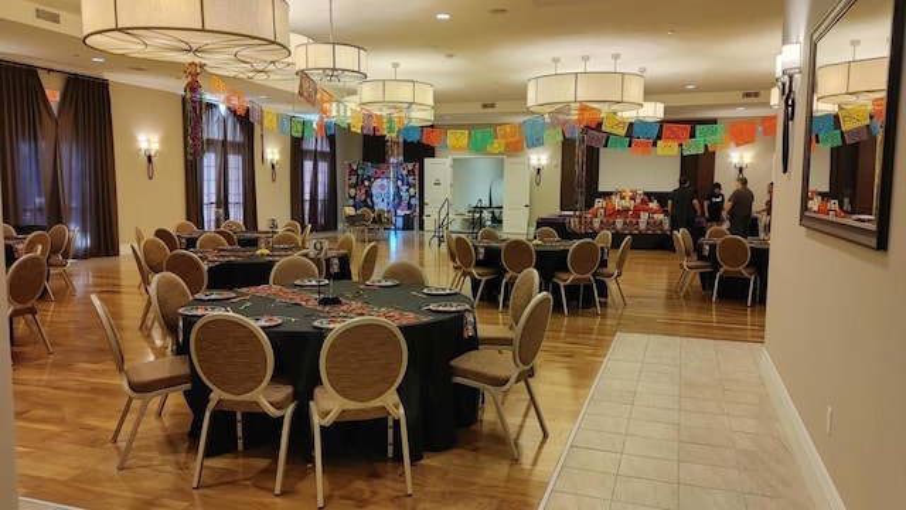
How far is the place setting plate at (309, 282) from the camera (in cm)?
477.7
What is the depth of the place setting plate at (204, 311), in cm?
381.2
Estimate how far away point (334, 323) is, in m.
3.536
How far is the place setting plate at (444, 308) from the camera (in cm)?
392.4
